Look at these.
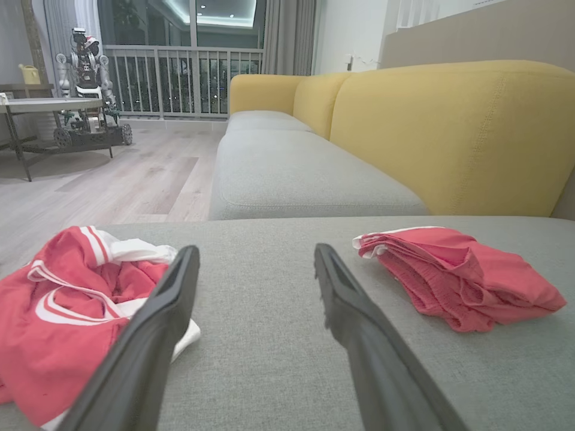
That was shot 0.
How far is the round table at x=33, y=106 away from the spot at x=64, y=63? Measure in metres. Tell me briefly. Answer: Just about 1.03 m.
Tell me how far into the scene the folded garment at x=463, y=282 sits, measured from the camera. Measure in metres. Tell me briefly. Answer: 0.29 m from the camera.
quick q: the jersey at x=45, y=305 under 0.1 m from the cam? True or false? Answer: false
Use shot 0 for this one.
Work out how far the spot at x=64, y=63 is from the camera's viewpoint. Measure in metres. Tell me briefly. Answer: I'd say 2.21 m.
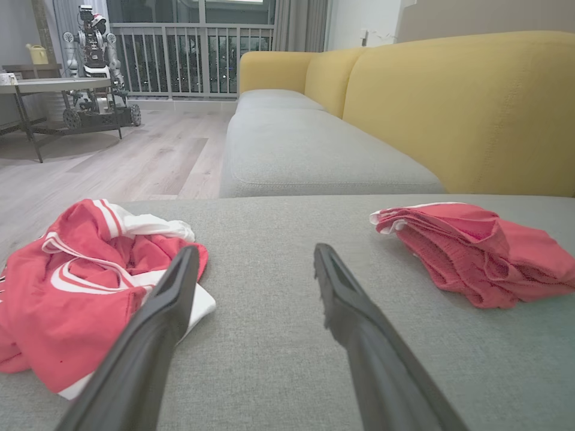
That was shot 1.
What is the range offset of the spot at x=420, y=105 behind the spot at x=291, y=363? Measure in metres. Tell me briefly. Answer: Depth difference is 0.70 m.
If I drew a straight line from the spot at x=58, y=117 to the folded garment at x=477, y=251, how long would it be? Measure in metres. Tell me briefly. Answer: Around 3.45 m.
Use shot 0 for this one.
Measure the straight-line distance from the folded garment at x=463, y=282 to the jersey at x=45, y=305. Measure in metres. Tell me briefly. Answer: It comes to 0.37 m.
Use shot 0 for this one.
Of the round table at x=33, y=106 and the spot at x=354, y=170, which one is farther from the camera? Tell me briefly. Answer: The round table at x=33, y=106 sits farther back.
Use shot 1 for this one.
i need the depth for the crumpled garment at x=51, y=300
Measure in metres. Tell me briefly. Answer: Roughly 0.19 m from the viewpoint.
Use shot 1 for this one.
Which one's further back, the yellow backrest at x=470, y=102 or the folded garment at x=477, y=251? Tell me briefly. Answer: It's the yellow backrest.
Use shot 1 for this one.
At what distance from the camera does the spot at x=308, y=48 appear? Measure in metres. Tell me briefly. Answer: Around 3.39 m.
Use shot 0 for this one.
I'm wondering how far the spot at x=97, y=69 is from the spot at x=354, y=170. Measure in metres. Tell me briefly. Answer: 2.67 m
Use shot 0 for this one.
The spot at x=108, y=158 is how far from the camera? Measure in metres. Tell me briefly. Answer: Around 2.24 m.
